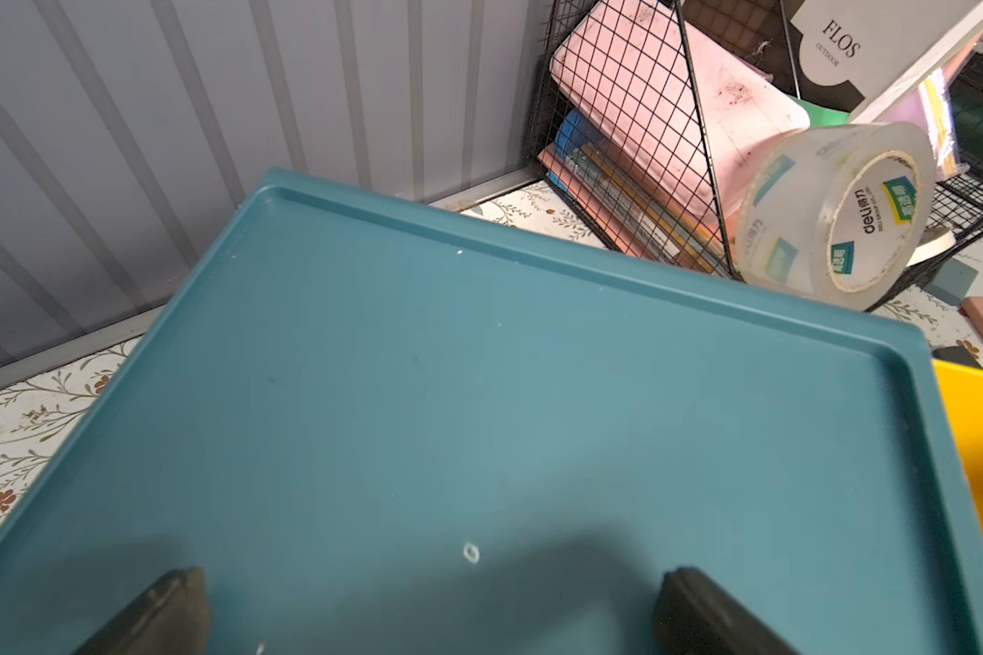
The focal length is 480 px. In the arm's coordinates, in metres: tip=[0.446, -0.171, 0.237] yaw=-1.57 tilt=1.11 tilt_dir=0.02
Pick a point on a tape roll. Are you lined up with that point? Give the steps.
Tape roll: pixel (834, 213)
Where the gripper would land if lowered vertically: (426, 593)
Offset right in the picture ~ 0.233 m
Offset up in the picture ~ 0.191 m
Picture right, in the arm's axes = (cos(yaw), sin(yaw)) = (cos(-1.57), sin(-1.57)) = (0.001, -1.000)
Picture up, in the arm's axes = (-sin(yaw), cos(yaw)) = (1.000, 0.001)
Move = offset right * picture right + offset up * picture up = 0.233 * (0.001, -1.000) + 0.191 * (1.000, 0.001) = (0.191, -0.233) m
Target = tip + move = (0.446, -0.171) + (0.191, -0.233) = (0.637, -0.404) m
Distance to move = sqrt(0.191**2 + (-0.233)**2) = 0.301 m
Lined up (within 0.02 m)? 0.301 >= 0.02, so no
